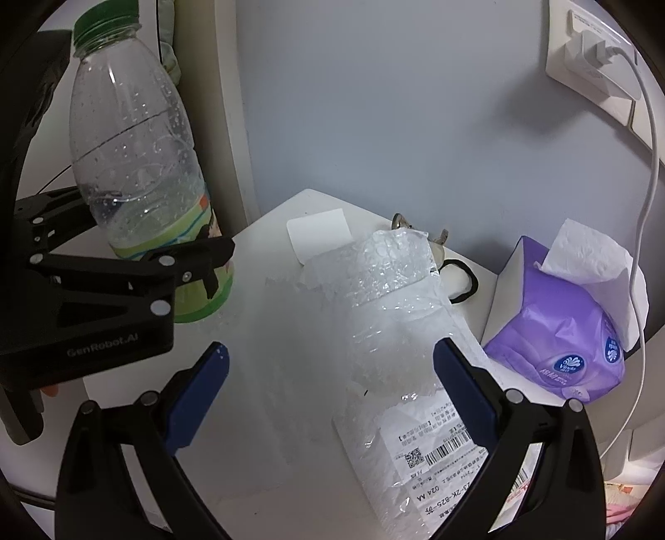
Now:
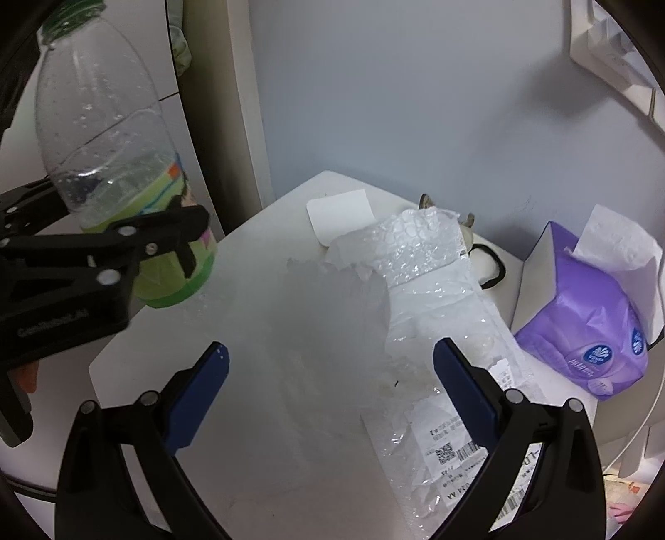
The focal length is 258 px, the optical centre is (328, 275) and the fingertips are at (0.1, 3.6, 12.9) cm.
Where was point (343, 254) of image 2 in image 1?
[318, 272]
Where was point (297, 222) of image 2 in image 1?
[278, 240]
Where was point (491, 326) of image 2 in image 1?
[460, 339]
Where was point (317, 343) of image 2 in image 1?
[294, 355]
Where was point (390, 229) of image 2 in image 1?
[362, 249]
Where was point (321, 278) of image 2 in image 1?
[298, 296]
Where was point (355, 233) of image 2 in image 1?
[329, 253]
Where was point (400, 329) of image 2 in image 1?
[370, 342]
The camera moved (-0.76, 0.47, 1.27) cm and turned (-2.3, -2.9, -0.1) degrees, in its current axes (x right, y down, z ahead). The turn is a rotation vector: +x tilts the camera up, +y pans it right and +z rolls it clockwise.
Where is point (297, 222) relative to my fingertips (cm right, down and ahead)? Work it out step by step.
Same point in image 1: (278, 240)
Lens distortion: small
Without the rotation = (278, 240) rotated by (2.3, 2.9, 0.1) degrees = (291, 230)
Shift in y = 230 - 222 = 8 px, too small to triangulate
Depth ≈ 23.0 cm
Right of the camera ≈ -2.9 cm
Down from the camera ≈ -4.8 cm
Offset = (right, down, depth) - fingertips = (-2.9, -4.8, 23.0) - (0.1, 3.6, 12.9) = (-3.0, -8.4, 10.1) cm
Would the fingertips close on that exact spot? no
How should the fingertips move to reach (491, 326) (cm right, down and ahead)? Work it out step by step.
Same point in image 1: (460, 339)
Lens distortion: too large to triangulate
Depth ≈ 13.7 cm
Right of the camera ≈ 10.3 cm
Down from the camera ≈ 3.3 cm
Offset = (right, down, depth) - fingertips = (10.3, 3.3, 13.7) - (0.1, 3.6, 12.9) = (10.2, -0.3, 0.8) cm
Would the fingertips close on that exact spot? no
